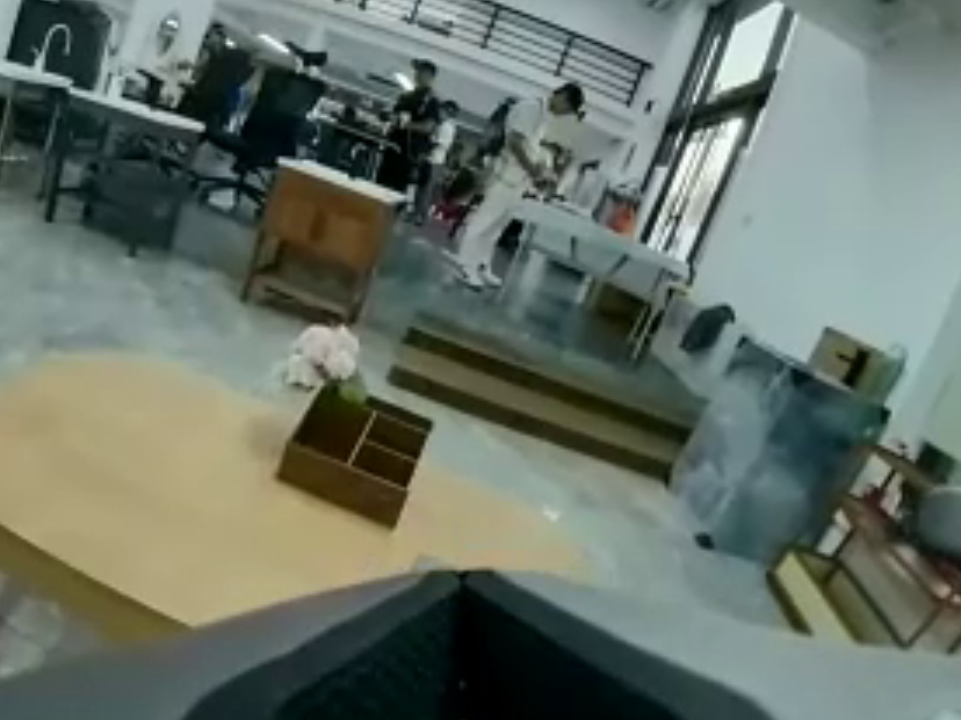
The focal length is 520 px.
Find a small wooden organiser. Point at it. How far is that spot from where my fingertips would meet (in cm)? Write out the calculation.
Where the fingertips would meet: at (477, 548), depth ~ 11.0 cm
Small wooden organiser: at (356, 450), depth ~ 75.4 cm
Forward = object depth - fingertip depth = 75.4 - 11.0 = 64.4 cm
Right of the fingertips ~ -13.3 cm
Down from the fingertips ~ 15.8 cm
Total distance = sqrt(forward**2 + right**2 + down**2) = sqrt(64.4**2 + (-13.3)**2 + 15.8**2) = 67.6 cm
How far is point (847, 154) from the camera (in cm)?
234.8
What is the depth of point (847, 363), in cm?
189.1
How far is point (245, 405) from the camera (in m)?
0.90
